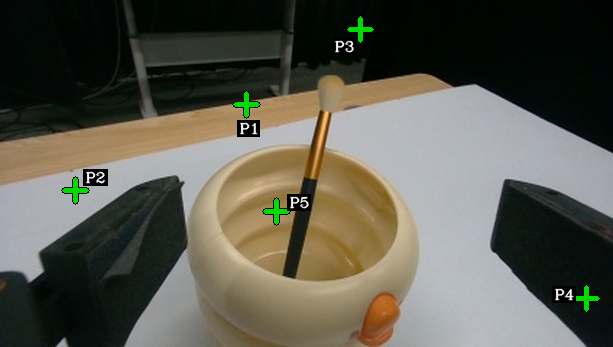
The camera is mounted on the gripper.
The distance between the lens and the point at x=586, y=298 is 6 centimetres.
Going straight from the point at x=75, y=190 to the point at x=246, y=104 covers 24 centimetres.
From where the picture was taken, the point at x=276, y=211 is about 19 centimetres away.
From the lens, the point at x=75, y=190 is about 25 centimetres away.
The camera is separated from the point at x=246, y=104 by 43 centimetres.
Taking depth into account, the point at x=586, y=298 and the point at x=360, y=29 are 258 centimetres apart.
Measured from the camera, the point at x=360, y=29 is 237 centimetres away.
